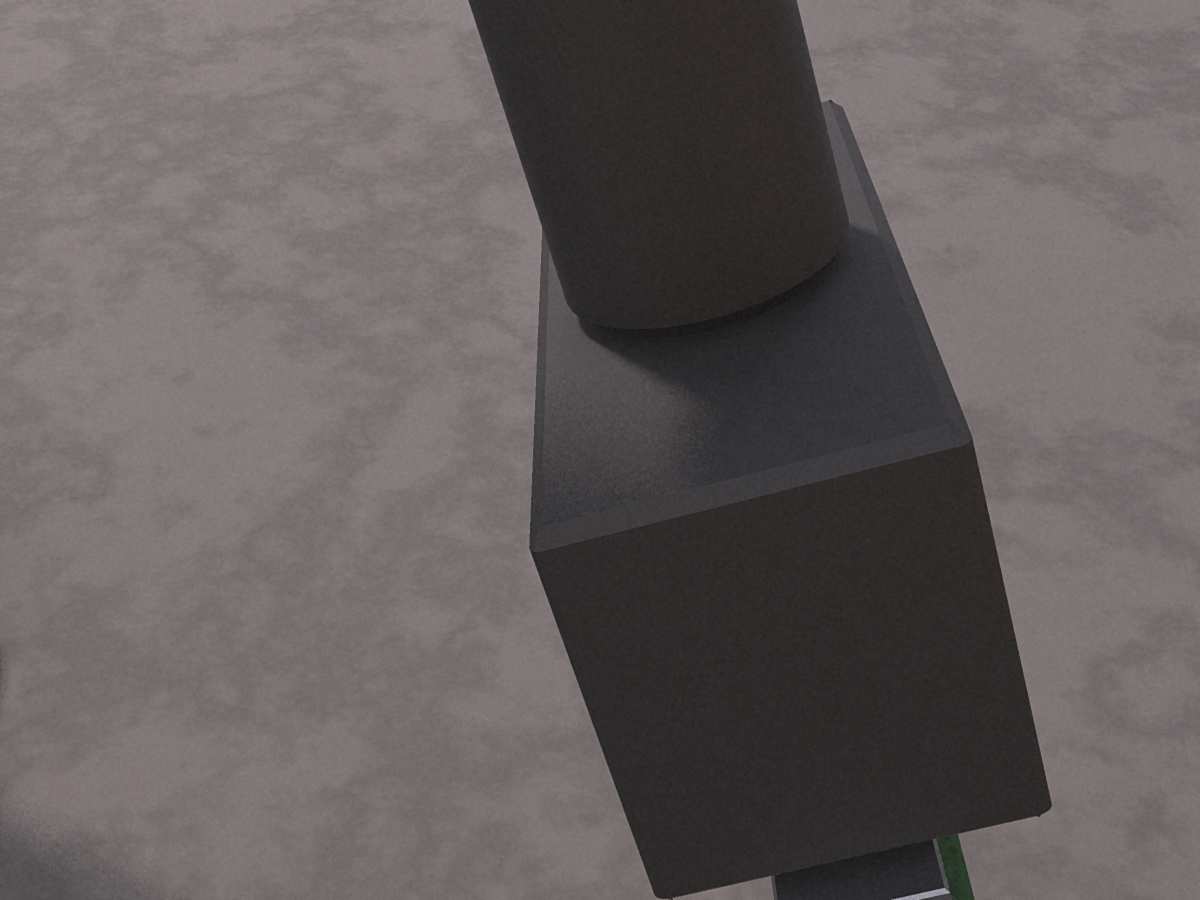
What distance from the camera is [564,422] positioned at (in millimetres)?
235

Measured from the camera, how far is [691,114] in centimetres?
22.8

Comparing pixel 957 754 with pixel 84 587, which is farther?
pixel 84 587

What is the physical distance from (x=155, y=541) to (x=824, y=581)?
1.240 ft

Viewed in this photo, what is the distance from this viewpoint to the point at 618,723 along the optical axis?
22.5 cm

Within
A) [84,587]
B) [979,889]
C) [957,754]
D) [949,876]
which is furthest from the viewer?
[84,587]

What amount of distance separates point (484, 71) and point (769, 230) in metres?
0.568

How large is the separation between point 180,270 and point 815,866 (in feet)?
1.577

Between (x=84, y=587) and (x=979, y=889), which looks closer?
(x=979, y=889)

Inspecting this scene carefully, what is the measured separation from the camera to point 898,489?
0.210 m

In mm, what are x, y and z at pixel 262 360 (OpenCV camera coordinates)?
(-114, -30, 628)

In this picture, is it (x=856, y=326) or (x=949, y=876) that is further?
(x=949, y=876)

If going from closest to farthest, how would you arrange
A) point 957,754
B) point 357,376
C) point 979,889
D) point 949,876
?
point 957,754 → point 949,876 → point 979,889 → point 357,376

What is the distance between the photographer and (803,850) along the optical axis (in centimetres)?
23.5

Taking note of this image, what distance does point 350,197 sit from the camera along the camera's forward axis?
70.8 cm

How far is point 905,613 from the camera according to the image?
8.57 inches

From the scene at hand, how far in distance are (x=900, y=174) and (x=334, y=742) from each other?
13.76 inches

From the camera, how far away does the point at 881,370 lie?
0.731 feet

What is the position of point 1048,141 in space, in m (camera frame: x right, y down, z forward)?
(0.180, -0.124, 0.746)

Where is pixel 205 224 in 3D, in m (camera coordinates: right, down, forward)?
(-0.147, -0.084, 0.693)

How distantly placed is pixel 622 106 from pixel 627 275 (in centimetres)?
2.3

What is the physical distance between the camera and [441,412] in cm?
60.7

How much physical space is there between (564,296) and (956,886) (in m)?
0.108
